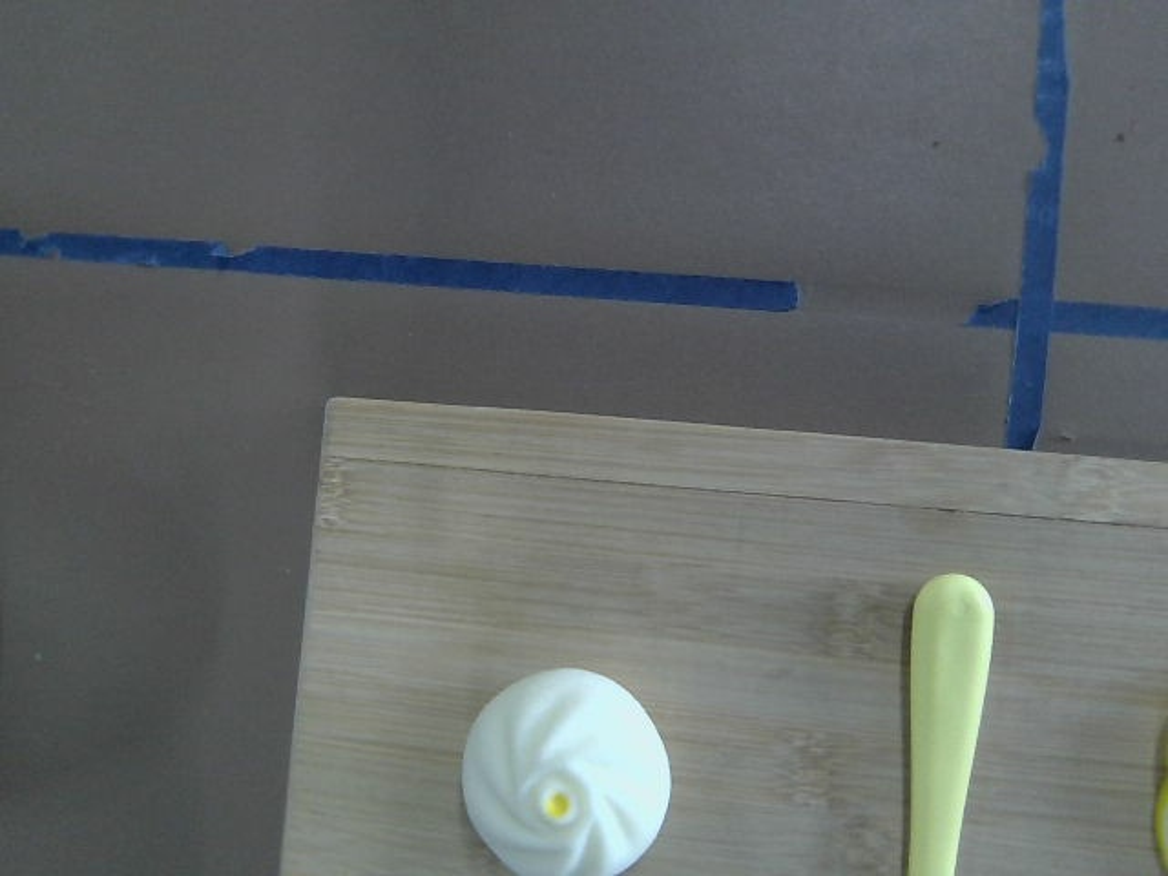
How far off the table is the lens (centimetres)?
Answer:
27.5 cm
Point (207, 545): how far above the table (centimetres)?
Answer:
0.0 cm
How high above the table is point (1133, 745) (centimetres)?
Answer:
1.8 cm
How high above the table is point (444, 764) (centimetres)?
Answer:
1.8 cm
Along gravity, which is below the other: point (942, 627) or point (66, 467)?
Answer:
point (66, 467)
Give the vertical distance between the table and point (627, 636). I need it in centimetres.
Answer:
1.7 cm
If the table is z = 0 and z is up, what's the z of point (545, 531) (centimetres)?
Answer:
1.7 cm
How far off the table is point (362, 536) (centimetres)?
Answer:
1.7 cm
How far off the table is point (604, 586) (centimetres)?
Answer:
1.7 cm
